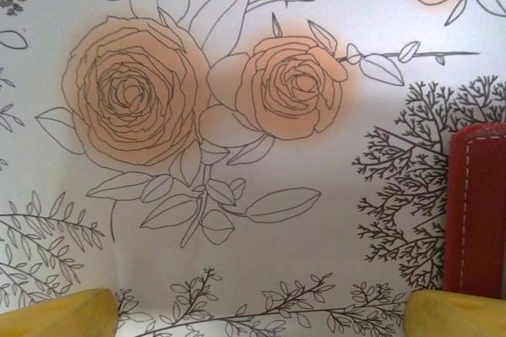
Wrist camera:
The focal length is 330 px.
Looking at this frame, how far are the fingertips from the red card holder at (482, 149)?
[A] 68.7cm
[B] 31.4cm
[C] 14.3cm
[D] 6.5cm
D
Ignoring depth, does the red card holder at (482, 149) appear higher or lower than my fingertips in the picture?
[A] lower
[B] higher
B
